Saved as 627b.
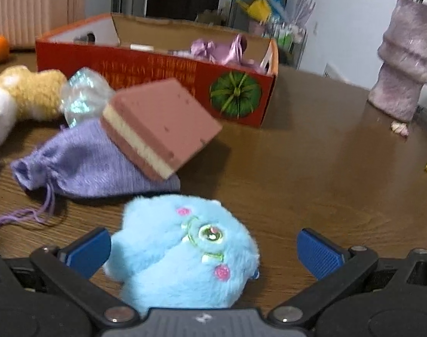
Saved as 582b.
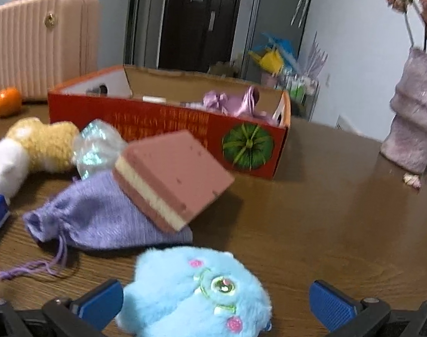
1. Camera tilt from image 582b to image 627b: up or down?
down
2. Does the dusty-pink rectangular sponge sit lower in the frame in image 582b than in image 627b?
yes
